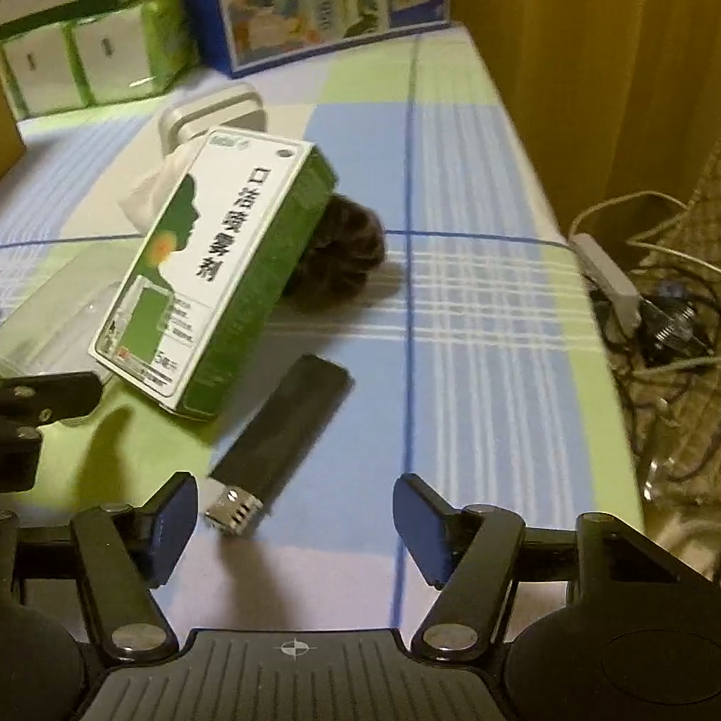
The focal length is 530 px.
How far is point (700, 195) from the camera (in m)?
0.568
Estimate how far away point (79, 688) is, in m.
0.046
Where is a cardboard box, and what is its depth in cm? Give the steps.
Pixel: (202, 287)
Edges: (145, 392), (282, 138)
Size in pixels = √((282 − 145)² + (392 − 138)²) = 289 px
True size ≈ 11.2 cm
Depth = focal length × true size ÷ size in pixels = 530 × 11.2 ÷ 289 = 20.5 cm
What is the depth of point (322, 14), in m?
0.443
